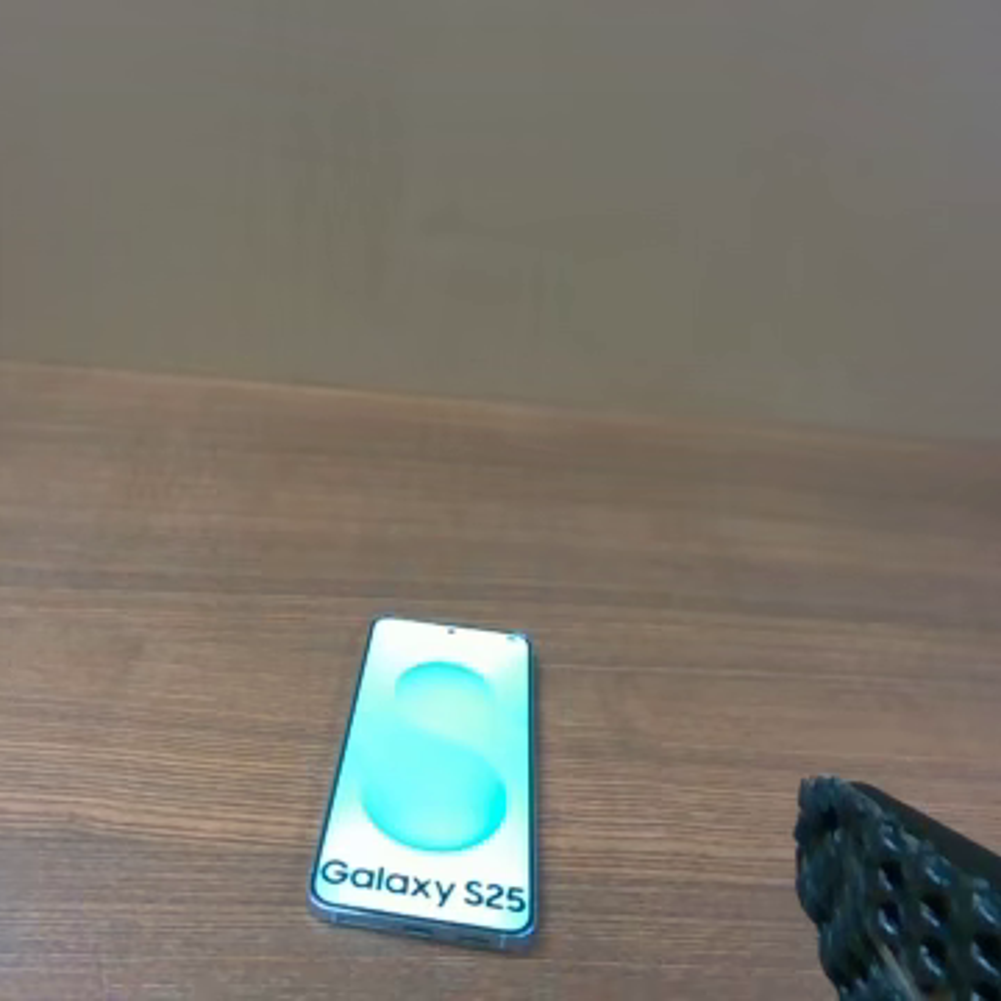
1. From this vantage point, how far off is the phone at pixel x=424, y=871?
11.0 inches
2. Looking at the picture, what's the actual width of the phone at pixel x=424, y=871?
2.6 inches
